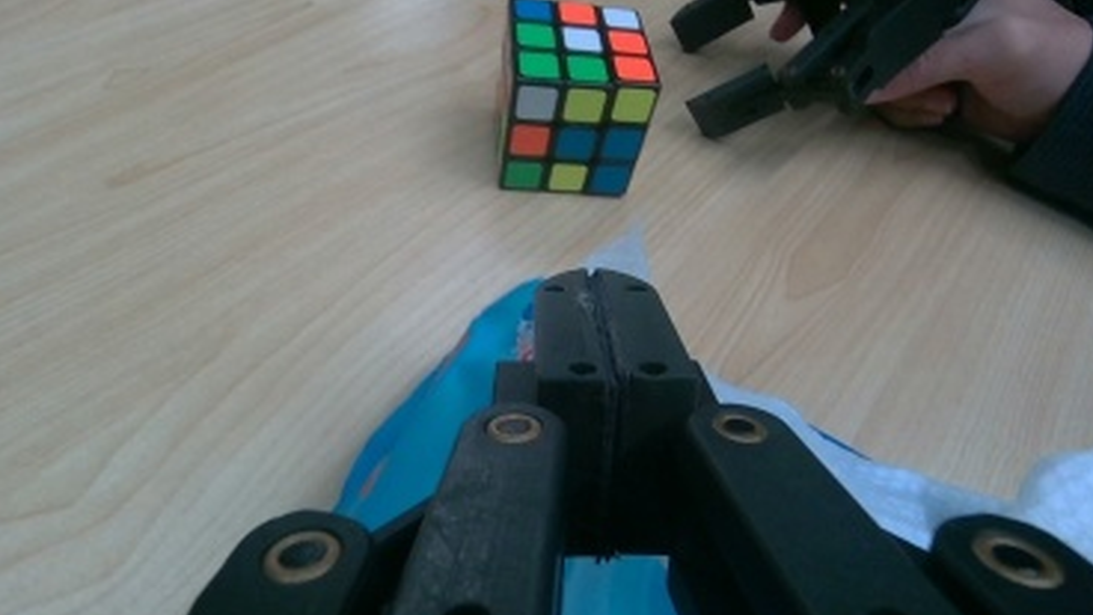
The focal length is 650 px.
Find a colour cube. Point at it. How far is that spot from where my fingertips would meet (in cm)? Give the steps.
Where the fingertips would meet: pixel (583, 346), depth ≈ 11.4 cm
Colour cube: pixel (577, 90), depth ≈ 23.7 cm
Forward = object depth - fingertip depth = 23.7 - 11.4 = 12.3 cm
Right of the fingertips ≈ 0.8 cm
Down from the fingertips ≈ -8.6 cm
Distance = √(forward² + right² + down²) = √(12.3² + 0.8² + (-8.6)²) = 15.0 cm
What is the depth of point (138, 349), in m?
0.212
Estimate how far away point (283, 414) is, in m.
0.205
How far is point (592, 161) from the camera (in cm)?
26.6
